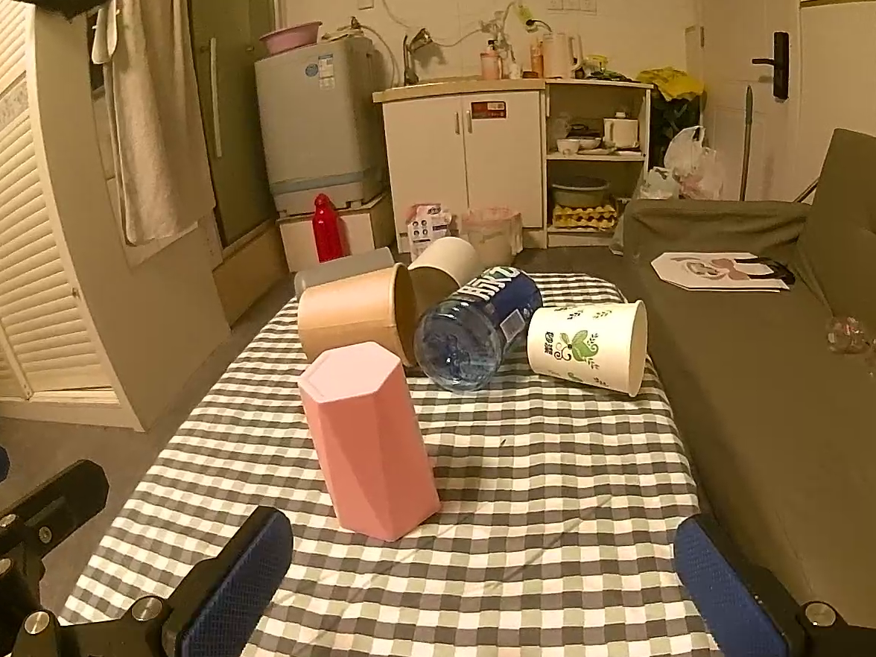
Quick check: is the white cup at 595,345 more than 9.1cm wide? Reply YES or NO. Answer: NO
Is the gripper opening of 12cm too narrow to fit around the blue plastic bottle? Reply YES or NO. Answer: NO
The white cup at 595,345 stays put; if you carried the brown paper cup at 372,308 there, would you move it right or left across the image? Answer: right
